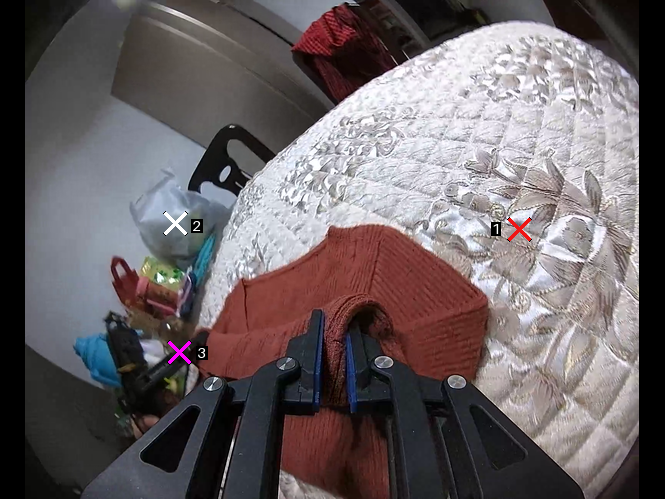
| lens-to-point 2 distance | 71.1 cm |
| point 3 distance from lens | 23.8 cm |
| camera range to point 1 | 10.2 cm |
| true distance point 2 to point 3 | 64.6 cm |
